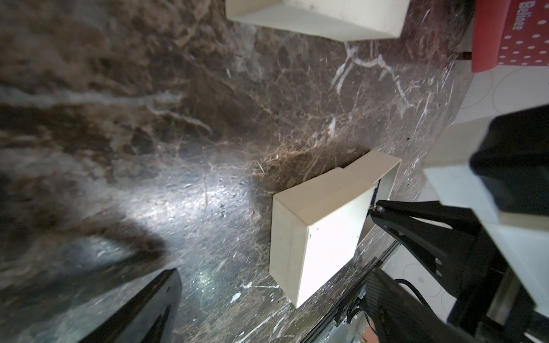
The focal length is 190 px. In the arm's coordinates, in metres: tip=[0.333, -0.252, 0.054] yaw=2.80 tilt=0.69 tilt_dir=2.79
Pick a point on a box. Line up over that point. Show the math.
Box: pixel (344, 20)
Spot straight below the gripper: (230, 231)
Error right in the picture ~ 0.037 m
Error up in the picture ~ 0.102 m
Picture right, in the arm's axes = (cos(yaw), sin(yaw)) = (cos(2.80), sin(2.80)) = (-0.942, 0.335)
Picture up, in the arm's axes = (-sin(yaw), cos(yaw)) = (-0.335, -0.942)
Move = error right * picture right + error up * picture up = 0.037 * (-0.942, 0.335) + 0.102 * (-0.335, -0.942) = (-0.069, -0.084) m
Goal = tip + move = (0.333, -0.252) + (-0.069, -0.084) = (0.264, -0.336) m
Distance to move = sqrt((-0.069)**2 + (-0.084)**2) = 0.109 m
Already lined up (within 0.02 m)? 0.109 >= 0.02, so no
